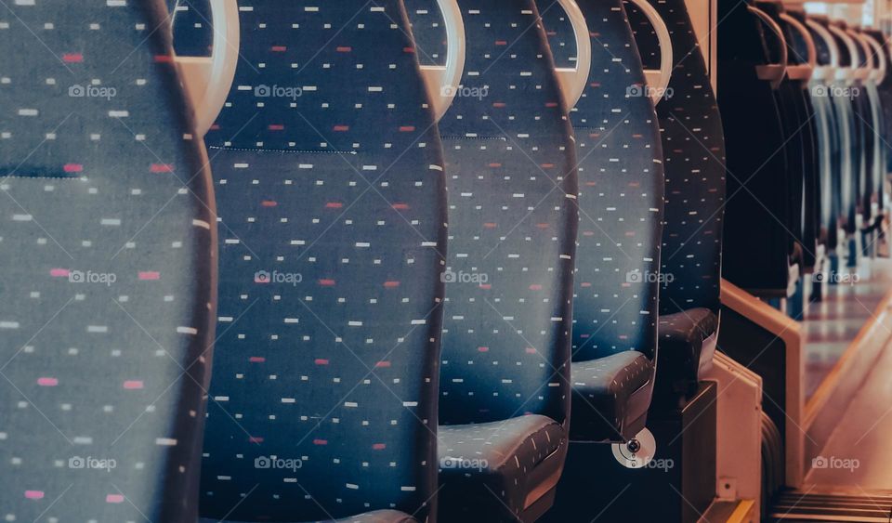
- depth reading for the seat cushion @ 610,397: 12.6 feet
